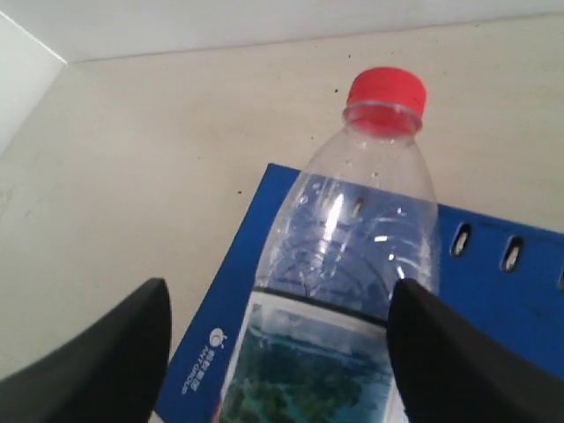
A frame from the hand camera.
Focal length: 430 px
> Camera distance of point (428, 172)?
217 millimetres.
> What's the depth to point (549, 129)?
194 millimetres.
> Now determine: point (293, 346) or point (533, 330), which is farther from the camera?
Point (533, 330).
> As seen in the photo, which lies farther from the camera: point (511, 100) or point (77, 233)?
Point (77, 233).
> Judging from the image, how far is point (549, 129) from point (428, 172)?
54 millimetres.
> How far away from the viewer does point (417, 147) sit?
227 millimetres.
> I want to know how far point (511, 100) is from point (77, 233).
358 millimetres.
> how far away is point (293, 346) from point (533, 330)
82 millimetres.
